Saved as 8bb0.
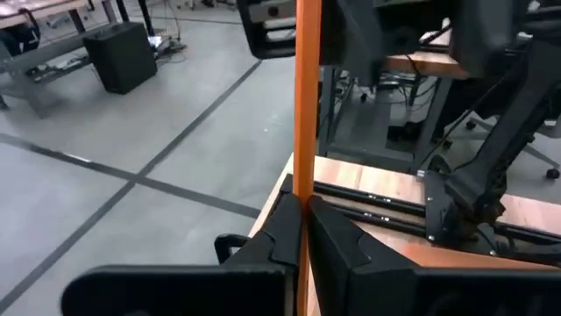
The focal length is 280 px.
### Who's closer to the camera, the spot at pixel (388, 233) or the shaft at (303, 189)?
the shaft at (303, 189)

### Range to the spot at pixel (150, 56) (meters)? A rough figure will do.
3.3 meters

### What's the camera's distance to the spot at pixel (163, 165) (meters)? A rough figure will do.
2.1 meters

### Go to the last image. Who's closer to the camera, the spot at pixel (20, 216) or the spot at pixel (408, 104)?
the spot at pixel (20, 216)

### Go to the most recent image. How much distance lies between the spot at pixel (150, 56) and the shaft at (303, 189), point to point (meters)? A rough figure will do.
3.8 meters

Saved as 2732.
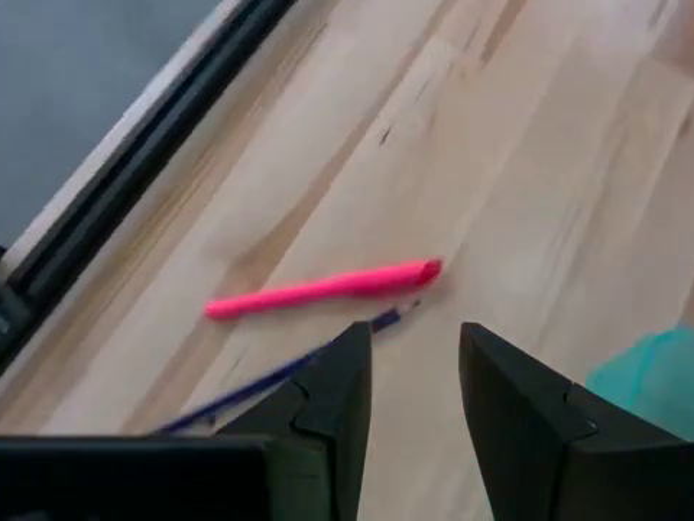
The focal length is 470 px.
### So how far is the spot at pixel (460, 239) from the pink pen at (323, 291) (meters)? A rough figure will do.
0.1 meters

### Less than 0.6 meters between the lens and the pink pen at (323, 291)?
yes

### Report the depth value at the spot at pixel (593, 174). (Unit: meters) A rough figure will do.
0.3 meters

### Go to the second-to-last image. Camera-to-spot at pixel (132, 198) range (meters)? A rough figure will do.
1.9 meters

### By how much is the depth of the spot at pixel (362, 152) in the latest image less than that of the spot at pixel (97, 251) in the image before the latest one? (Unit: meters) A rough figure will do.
1.3 meters

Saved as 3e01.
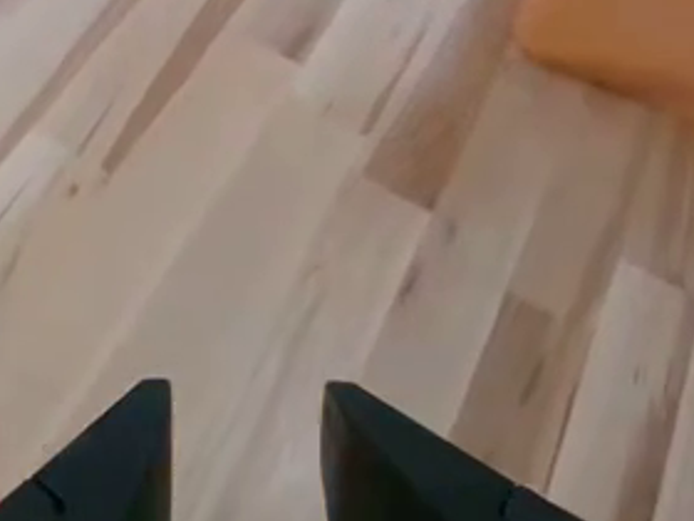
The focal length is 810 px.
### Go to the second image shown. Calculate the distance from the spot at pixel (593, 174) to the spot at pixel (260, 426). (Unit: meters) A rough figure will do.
0.3 meters

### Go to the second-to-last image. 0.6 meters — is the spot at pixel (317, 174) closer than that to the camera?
yes

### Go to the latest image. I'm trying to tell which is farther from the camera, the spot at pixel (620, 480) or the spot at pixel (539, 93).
the spot at pixel (539, 93)

